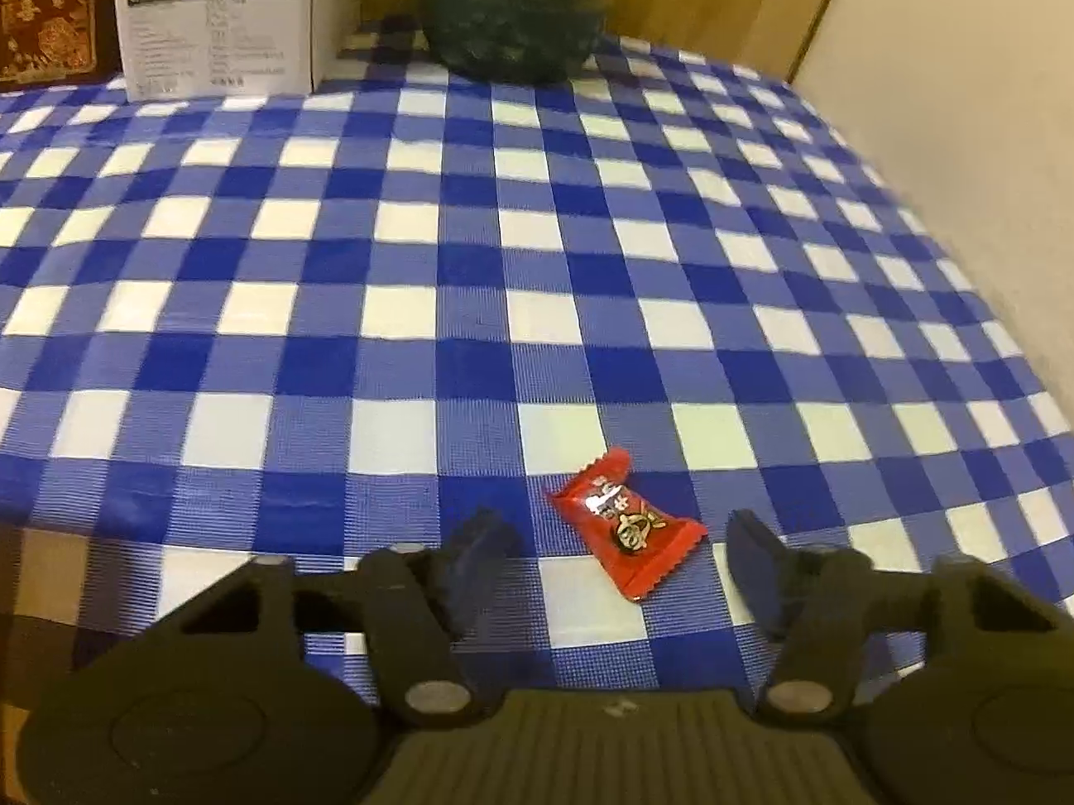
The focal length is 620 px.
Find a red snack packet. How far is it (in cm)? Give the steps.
Position in the image: (637, 543)
Endpoints: (589, 465), (670, 569)
Size in pixels = sqrt((670 - 589)^2 + (569 - 465)^2) = 132 px
True size: about 3.8 cm
Distance from the camera = focal length * true size / size in pixels = 620 * 3.8 / 132 = 17.8 cm
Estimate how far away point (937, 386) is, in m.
0.276
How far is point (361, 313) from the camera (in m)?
0.211
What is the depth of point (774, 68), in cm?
52.1
